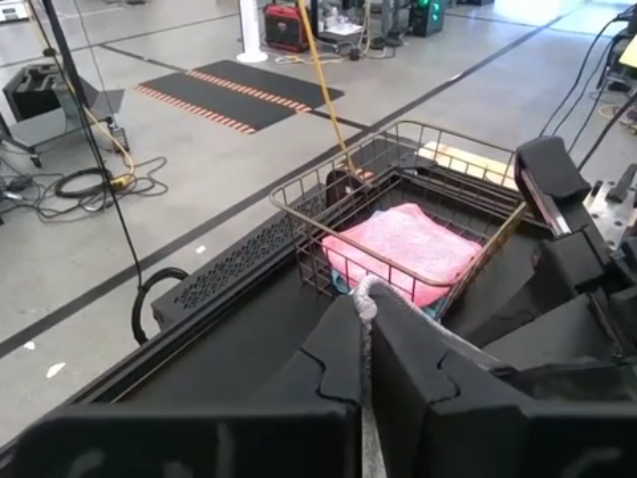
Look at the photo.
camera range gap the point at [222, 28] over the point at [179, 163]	2.36 m
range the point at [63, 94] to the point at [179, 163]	0.92 m
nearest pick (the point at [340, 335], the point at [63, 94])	the point at [340, 335]
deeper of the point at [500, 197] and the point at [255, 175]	the point at [255, 175]
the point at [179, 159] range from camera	2.53 m
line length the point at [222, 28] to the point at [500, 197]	4.99 m
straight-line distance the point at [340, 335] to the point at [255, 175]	2.35 m
